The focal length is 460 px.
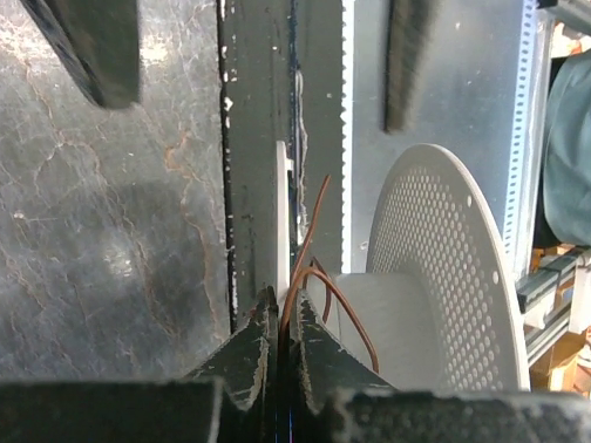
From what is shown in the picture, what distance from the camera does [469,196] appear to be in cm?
15.1

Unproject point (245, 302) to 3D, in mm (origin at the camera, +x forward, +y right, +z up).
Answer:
(334, -36, -60)

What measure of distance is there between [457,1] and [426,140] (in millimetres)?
148

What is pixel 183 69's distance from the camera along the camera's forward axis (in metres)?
0.279

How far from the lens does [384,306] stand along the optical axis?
0.191m

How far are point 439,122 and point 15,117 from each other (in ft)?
1.293

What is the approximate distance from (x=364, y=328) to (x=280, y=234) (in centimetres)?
7.0

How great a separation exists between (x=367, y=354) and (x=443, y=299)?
3.7 cm

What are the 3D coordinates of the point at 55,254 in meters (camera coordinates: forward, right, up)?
(0.240, -0.126, -0.018)

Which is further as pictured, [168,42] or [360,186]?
[360,186]

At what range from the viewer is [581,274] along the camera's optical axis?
85.5 centimetres

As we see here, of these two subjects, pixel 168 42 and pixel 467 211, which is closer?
pixel 467 211

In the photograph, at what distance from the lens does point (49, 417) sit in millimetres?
31

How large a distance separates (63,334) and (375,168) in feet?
0.940

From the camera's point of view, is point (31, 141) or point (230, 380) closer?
point (230, 380)

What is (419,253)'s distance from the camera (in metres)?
0.196

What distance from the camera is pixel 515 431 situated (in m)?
0.031

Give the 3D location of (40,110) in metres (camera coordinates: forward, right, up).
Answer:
(0.227, -0.126, 0.055)

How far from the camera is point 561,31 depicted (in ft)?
2.348

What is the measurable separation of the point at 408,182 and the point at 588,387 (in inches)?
115.66

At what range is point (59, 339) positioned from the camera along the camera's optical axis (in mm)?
245

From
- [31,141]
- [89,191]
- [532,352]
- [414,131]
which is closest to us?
[31,141]

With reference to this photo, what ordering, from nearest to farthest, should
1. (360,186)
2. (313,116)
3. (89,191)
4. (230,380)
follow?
(230,380) < (89,191) < (313,116) < (360,186)
